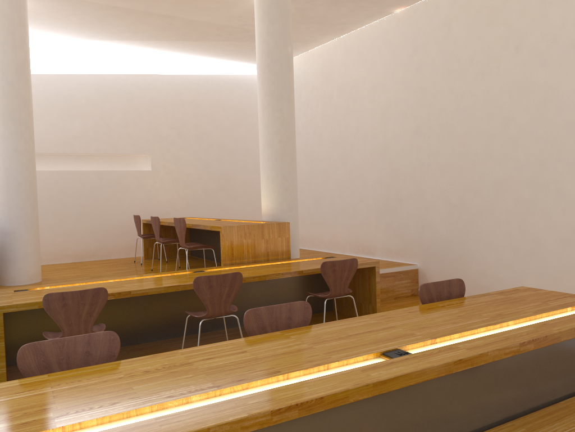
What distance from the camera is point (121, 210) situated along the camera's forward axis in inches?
310

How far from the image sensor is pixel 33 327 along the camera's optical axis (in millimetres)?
3957

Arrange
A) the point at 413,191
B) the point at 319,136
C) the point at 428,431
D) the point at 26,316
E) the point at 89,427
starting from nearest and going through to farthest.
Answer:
the point at 89,427
the point at 428,431
the point at 26,316
the point at 413,191
the point at 319,136

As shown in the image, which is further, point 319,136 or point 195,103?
point 195,103

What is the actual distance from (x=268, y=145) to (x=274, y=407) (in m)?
4.34

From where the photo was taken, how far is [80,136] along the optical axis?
7.55 metres

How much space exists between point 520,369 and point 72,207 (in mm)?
6909

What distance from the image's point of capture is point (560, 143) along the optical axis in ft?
14.6

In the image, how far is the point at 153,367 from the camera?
6.26 ft

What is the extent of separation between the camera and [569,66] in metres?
4.35

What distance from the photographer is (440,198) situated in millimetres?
5699

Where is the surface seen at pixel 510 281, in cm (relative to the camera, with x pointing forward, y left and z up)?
(496, -222, -65)

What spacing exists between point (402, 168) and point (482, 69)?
1.53 meters

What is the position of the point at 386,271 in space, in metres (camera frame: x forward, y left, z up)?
(5.80, -1.15, -0.64)

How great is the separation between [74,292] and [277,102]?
3.24 m

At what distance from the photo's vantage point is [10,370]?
3.77 meters

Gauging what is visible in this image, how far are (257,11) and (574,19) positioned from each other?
318 centimetres

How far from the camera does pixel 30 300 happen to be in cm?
337

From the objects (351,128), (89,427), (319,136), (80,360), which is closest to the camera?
(89,427)

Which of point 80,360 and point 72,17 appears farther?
point 72,17

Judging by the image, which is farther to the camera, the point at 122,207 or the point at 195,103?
the point at 195,103

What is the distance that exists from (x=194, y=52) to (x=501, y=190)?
17.1 feet

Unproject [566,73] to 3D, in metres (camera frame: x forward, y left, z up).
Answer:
(4.37, -2.45, 1.24)
